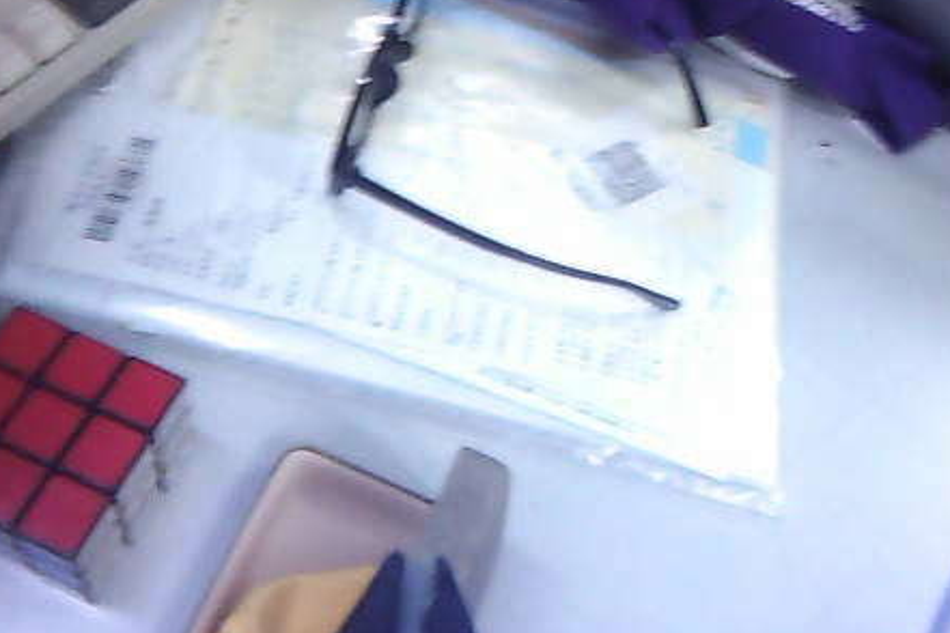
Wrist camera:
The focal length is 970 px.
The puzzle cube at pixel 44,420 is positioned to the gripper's left.
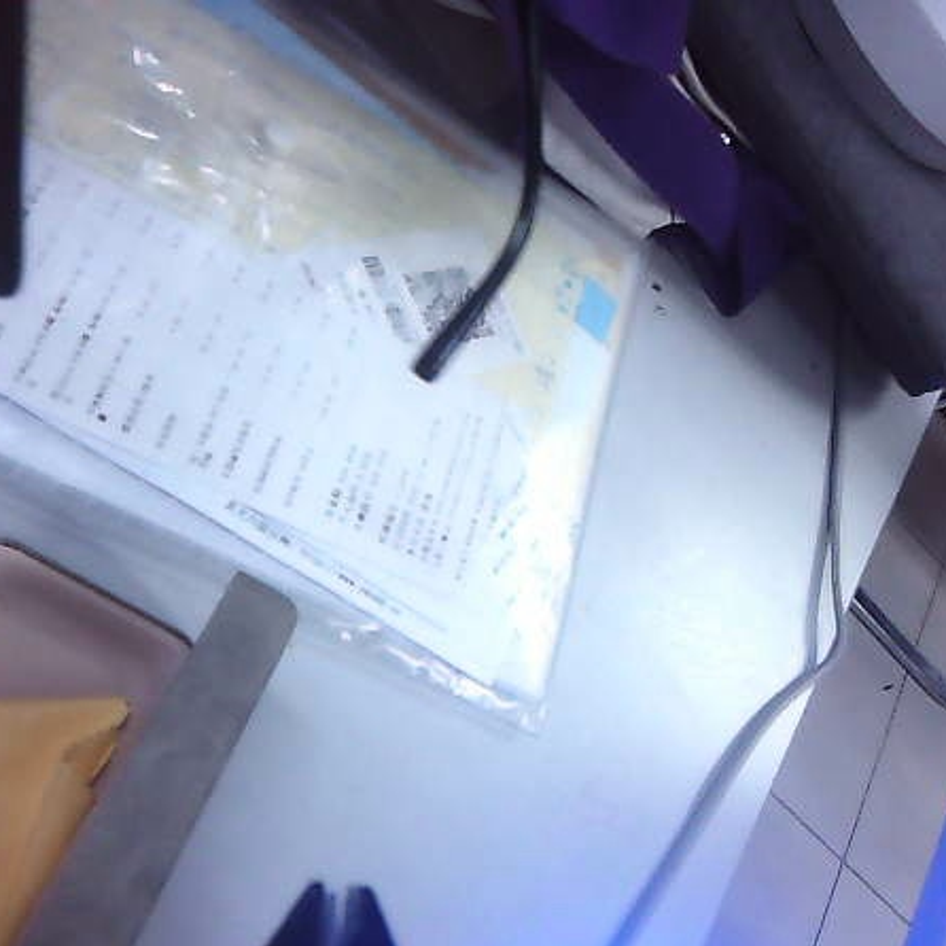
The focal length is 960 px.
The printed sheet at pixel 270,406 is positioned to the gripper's left.
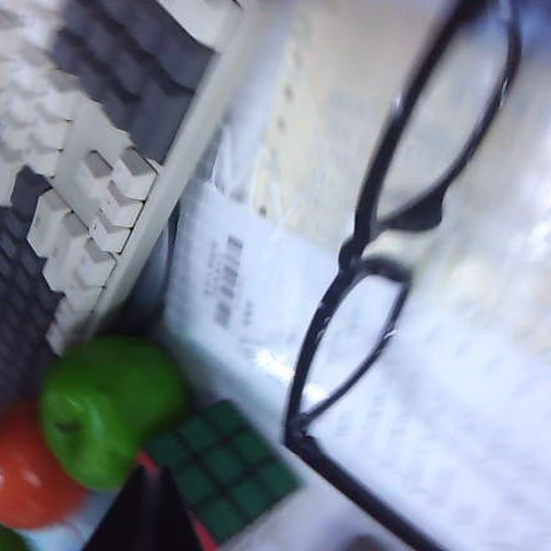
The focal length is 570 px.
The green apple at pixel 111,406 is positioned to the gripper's left.
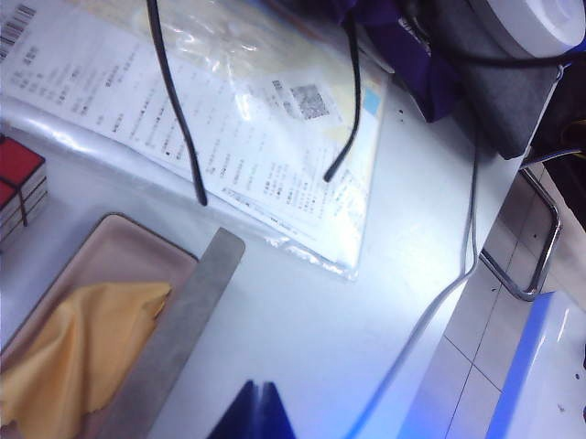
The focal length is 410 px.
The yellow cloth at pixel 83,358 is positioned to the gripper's left.
